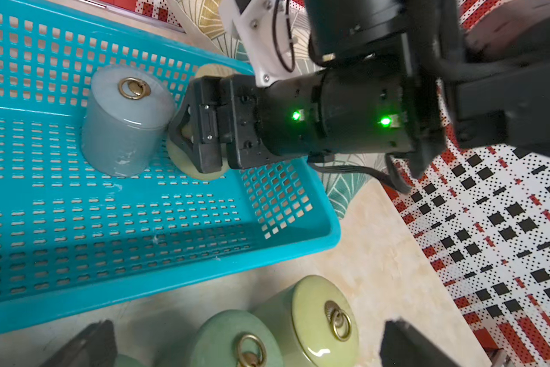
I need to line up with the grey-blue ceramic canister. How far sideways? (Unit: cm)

left: 11.7

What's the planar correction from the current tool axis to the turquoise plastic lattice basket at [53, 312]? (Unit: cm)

left: 9.8; down: 3.8

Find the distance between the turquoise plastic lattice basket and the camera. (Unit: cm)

14.7

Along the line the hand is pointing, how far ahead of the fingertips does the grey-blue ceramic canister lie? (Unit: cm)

19.6

